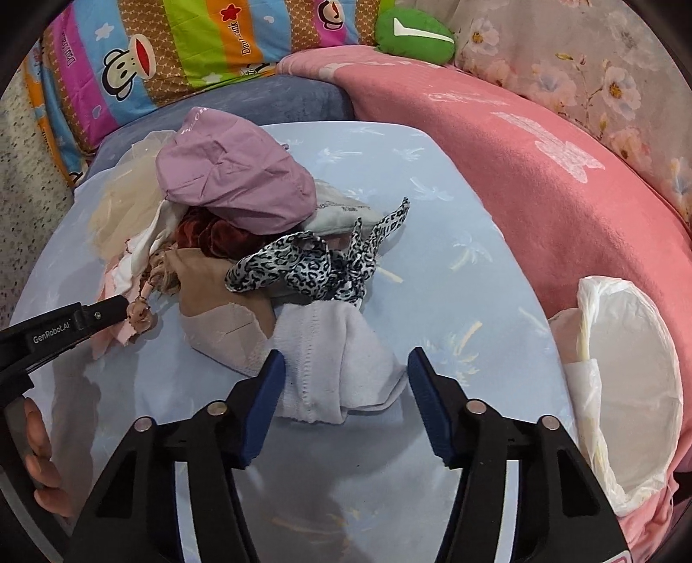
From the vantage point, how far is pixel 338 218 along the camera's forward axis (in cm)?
16.0

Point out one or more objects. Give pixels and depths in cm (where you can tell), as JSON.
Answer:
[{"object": "pale sock", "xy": [338, 360], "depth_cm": 11.4}, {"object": "white bin bag", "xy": [627, 373]}, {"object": "table", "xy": [432, 207], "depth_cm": 24.0}, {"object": "purple cap", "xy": [236, 182], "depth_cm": 11.9}, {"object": "leopard strip", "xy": [311, 263], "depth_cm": 14.6}]

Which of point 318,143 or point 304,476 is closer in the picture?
point 304,476

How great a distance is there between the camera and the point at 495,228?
0.760 feet

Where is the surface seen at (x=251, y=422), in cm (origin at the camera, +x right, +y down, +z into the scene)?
(-3.0, 4.1, 7.3)

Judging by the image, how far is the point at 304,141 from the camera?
31.7 cm

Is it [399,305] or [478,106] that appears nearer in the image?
[399,305]

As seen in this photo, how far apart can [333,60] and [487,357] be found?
0.886 metres

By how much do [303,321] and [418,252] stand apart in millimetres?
122

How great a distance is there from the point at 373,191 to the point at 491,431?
235mm

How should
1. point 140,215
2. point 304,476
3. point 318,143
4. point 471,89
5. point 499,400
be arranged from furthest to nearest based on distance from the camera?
point 471,89 → point 318,143 → point 140,215 → point 499,400 → point 304,476

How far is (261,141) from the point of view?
0.122m

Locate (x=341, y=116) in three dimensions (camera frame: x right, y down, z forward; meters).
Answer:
(-0.018, -0.477, 0.620)

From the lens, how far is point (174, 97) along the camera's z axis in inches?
22.28

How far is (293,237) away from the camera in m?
0.141

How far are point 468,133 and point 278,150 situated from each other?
1.181ft

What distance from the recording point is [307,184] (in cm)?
14.2

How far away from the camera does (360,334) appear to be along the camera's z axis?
122 millimetres
